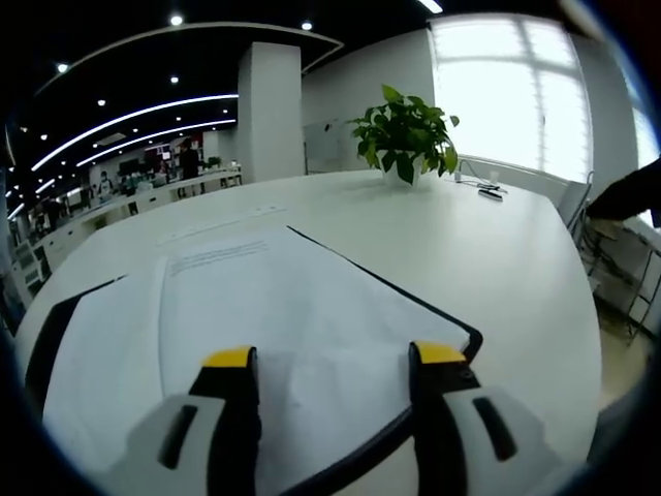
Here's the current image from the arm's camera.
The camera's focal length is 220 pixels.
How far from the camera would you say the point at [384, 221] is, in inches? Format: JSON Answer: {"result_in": 14.4}
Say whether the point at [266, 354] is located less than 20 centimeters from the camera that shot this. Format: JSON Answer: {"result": true}
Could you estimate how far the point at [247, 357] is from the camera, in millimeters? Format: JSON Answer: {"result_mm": 85}
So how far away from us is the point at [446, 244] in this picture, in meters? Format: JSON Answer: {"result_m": 0.274}
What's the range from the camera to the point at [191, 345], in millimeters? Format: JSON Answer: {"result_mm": 114}
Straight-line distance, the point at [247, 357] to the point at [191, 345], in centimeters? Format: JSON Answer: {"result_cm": 6.7}
